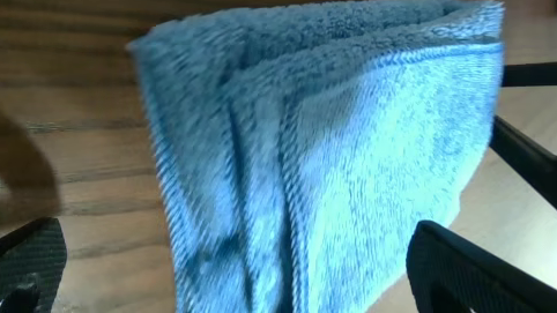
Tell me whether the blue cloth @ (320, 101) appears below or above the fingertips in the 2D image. The blue cloth @ (320, 101) appears above the fingertips in the 2D image.
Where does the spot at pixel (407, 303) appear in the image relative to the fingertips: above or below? The spot at pixel (407, 303) appears below the fingertips in the image.
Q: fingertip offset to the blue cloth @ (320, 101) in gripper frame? Approximately 1.1 inches right, 0.9 inches up and 1.3 inches forward.
